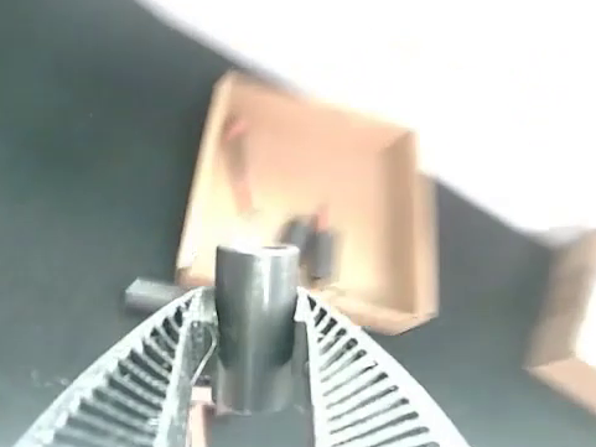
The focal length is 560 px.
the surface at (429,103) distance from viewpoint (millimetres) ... 425
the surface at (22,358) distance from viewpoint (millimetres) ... 338
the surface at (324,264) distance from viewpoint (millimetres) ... 404
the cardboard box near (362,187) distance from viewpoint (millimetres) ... 456
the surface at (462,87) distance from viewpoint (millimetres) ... 402
